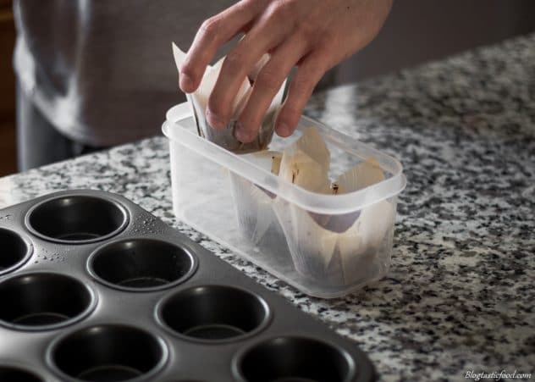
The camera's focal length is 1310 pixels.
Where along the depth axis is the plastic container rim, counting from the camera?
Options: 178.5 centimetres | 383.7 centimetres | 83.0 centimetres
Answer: 83.0 centimetres
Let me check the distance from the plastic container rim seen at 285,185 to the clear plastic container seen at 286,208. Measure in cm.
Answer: 1.7 centimetres
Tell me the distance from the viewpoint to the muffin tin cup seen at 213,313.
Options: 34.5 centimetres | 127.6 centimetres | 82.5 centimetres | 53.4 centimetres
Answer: 82.5 centimetres
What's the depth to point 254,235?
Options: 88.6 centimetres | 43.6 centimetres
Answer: 88.6 centimetres
